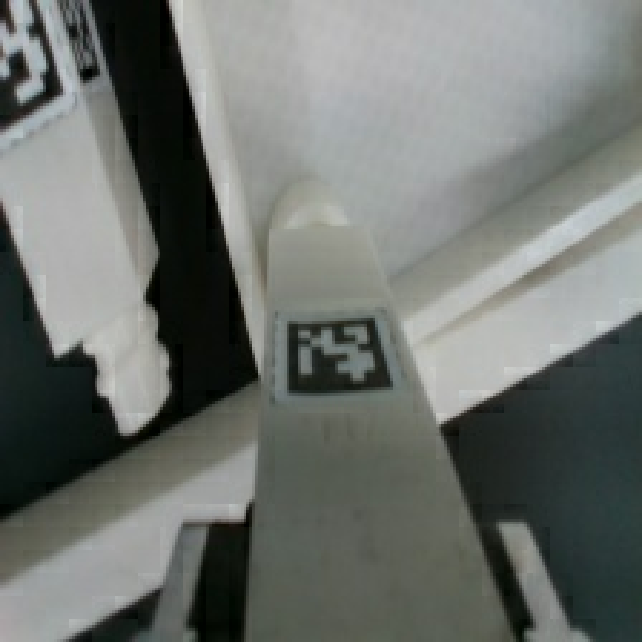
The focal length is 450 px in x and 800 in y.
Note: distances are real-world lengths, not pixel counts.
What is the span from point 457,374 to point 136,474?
0.127 m

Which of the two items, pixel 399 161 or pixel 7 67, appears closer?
pixel 7 67

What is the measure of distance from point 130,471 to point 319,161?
10.2cm

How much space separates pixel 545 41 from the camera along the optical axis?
180 mm

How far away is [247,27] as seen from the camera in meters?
0.163

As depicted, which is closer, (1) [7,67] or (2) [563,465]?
(1) [7,67]

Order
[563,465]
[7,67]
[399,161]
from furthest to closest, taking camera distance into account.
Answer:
[563,465] > [399,161] > [7,67]

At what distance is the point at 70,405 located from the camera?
0.598 ft

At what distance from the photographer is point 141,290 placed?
152 millimetres

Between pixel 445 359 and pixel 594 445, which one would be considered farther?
pixel 594 445

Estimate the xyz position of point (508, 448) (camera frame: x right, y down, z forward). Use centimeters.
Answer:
(8.8, 3.6, 21.8)

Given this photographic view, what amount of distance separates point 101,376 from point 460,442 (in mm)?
153

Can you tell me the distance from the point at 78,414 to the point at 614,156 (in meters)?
0.226

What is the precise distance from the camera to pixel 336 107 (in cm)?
17.3

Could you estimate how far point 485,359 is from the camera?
176 mm

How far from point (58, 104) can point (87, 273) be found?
30 millimetres

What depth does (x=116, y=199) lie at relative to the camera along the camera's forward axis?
0.145m

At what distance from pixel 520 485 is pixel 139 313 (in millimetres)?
180

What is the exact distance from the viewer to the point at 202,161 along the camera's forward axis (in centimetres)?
17.2

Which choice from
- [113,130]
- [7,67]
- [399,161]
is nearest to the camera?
[7,67]

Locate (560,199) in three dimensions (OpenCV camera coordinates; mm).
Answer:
(93, -26, 180)

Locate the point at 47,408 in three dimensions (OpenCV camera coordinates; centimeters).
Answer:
(-11.1, 2.1, 18.1)

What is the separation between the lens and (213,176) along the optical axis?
14.5 cm
